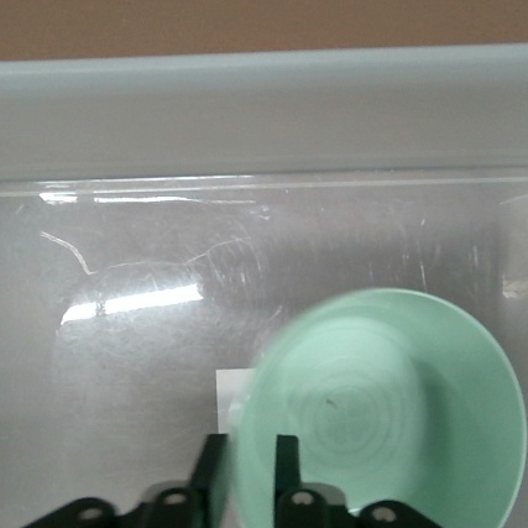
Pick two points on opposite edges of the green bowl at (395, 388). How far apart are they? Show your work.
Physical size ≈ 11.7 cm
Edges: (234, 428), (525, 415)
Size in the image = sqrt((525 - 234)^2 + (428 - 415)^2) = 291 px
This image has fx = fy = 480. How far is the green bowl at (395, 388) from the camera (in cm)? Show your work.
Distance from the camera = focal length * physical size / size in the image = 480 * 11.7 / 291 = 19.3 cm
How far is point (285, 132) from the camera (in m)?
0.173
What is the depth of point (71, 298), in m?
0.228
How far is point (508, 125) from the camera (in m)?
0.173
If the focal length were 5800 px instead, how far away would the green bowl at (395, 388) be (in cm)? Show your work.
Distance from the camera = focal length * physical size / size in the image = 5800 * 11.7 / 291 = 233.2 cm
